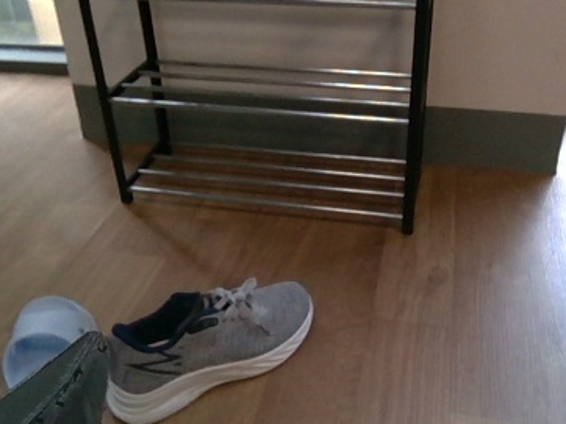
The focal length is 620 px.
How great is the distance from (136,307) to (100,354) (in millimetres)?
788

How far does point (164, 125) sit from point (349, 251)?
0.547 m

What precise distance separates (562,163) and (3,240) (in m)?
0.996

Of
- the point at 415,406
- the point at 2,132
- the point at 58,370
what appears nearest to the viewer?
the point at 58,370

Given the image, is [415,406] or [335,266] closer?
[415,406]

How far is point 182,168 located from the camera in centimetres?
119.9

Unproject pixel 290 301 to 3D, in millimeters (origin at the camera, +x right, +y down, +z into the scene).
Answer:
(10, 114, 799)

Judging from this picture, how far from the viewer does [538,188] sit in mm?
1076

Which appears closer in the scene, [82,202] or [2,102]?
[82,202]

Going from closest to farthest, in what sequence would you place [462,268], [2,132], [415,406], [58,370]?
[58,370] < [415,406] < [462,268] < [2,132]

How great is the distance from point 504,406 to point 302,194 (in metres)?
0.524

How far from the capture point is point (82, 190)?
3.751 feet

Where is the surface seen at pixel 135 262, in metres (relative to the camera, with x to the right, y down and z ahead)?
(-0.220, 0.075, 0.945)

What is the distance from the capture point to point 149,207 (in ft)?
3.529

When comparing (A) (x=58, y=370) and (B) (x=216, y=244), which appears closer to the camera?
(A) (x=58, y=370)

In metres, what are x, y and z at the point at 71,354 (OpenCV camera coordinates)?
(-0.030, 0.020, 0.090)

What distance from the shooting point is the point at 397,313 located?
2.665 ft

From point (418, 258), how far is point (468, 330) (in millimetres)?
152

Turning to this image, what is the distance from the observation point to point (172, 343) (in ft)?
2.395

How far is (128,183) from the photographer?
3.680 feet

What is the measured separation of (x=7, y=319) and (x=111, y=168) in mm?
426

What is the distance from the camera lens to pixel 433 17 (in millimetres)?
1059

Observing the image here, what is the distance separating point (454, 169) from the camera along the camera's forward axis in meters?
1.137
